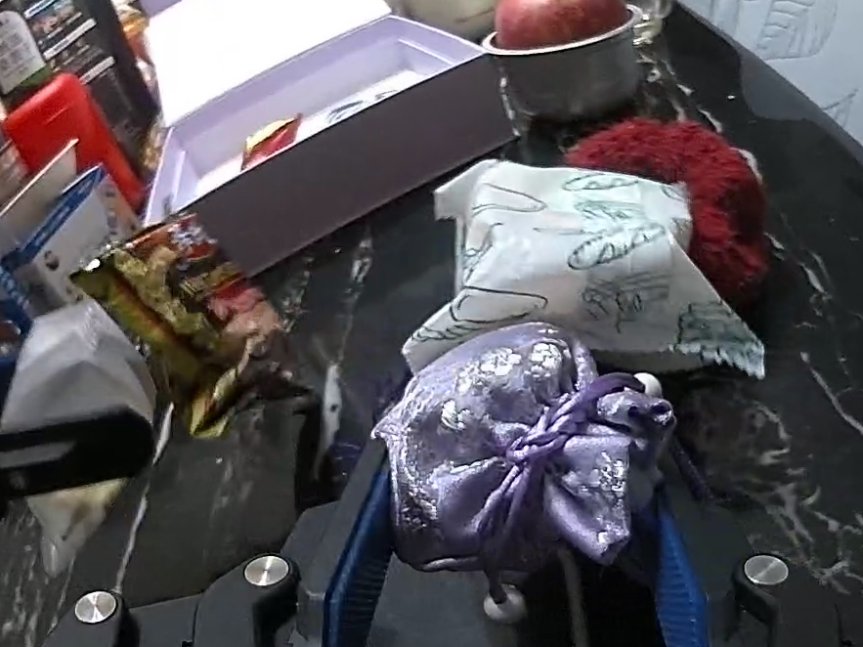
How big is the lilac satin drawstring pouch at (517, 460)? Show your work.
Physical span ≈ 4.8 cm
Opposite edges: (448, 571), (588, 350)
Apparent span = √((588 - 448)² + (571 - 350)²) = 262 px
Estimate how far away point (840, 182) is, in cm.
24.7
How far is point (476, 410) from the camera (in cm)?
10.4
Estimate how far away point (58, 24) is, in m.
0.432
